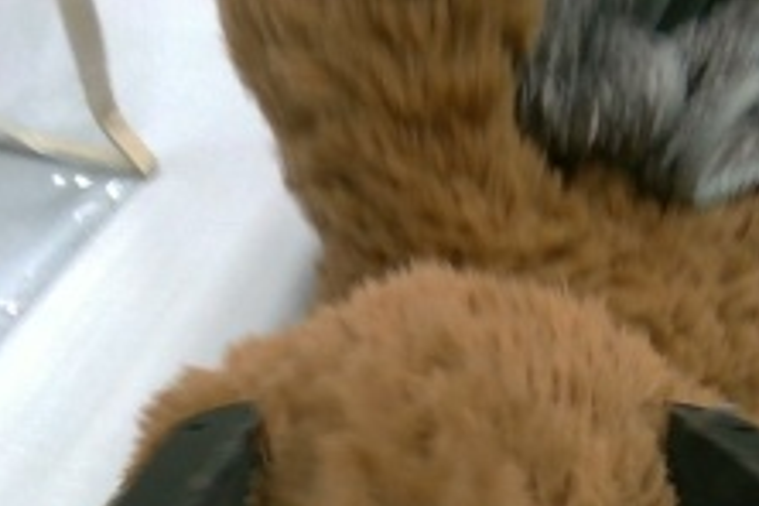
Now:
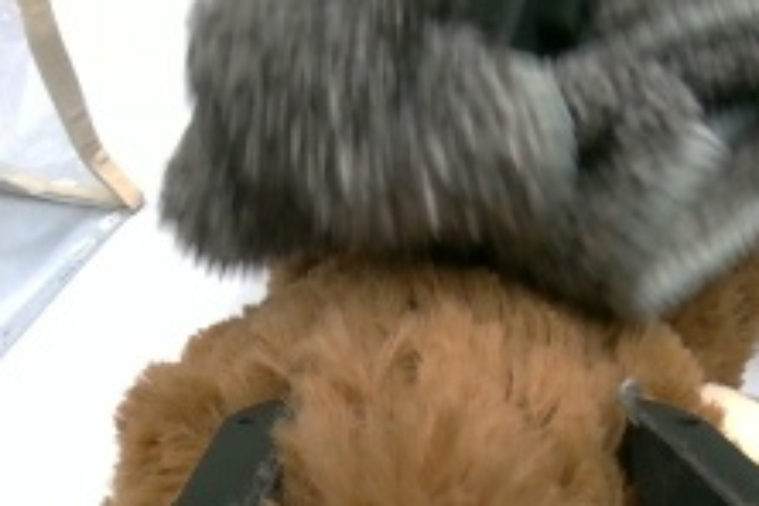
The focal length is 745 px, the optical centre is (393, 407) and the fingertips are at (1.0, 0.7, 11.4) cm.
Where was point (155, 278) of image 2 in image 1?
[176, 253]
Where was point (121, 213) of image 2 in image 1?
[133, 180]
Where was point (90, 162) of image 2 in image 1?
[103, 121]
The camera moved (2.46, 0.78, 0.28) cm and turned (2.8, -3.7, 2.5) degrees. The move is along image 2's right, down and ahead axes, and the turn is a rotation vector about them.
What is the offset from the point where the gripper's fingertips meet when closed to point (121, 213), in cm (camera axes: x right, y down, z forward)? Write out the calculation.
Match in image 1: (133, 180)
Lens distortion: small
Corrected for the turn = (133, 180) rotated by (-2.8, 3.7, -2.5) degrees = (180, 233)
Disparity in x = 180 - 121 = 59 px
Pixels from centre = 180 - 393 = -213 px
Depth = (focal length * move right - pixels from centre * move ahead) / disparity = (745 * 2.46 - (-213) * 0.28) / 59 = (1832.7 - (-59.64)) / 59 = 1892.34 / 59 = 32.1 cm
Right of the camera = (x - centre x) * depth / focal length = (121 - 393) * 32.1 / 745 = -11.7 cm
Down from the camera = (y - centre y) * depth / focal length = (213 - 407) * 32.1 / 745 = -8.4 cm
From the fingertips = (right, down, depth) - fingertips = (-11.7, -8.4, 32.1) - (1.0, 0.7, 11.4) = (-12.7, -9.1, 20.7) cm
Between the fingers? no
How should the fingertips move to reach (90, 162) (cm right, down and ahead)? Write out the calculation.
Match in image 1: (103, 121)
Lens distortion: small
Corrected for the turn = (103, 121) rotated by (-2.8, 3.7, -2.5) degrees = (151, 179)
Disparity in x = 151 - 90 = 61 px
Pixels from centre = 151 - 393 = -242 px
Depth = (focal length * move right - pixels from centre * move ahead) / disparity = (745 * 2.46 - (-242) * 0.28) / 61 = (1832.7 - (-67.76)) / 61 = 1900.46 / 61 = 31.2 cm
Right of the camera = (x - centre x) * depth / focal length = (90 - 393) * 31.2 / 745 = -12.7 cm
Down from the camera = (y - centre y) * depth / focal length = (162 - 407) * 31.2 / 745 = -10.3 cm
From the fingertips = (right, down, depth) - fingertips = (-12.7, -10.3, 31.2) - (1.0, 0.7, 11.4) = (-13.7, -11.0, 19.8) cm
Between the fingers? no
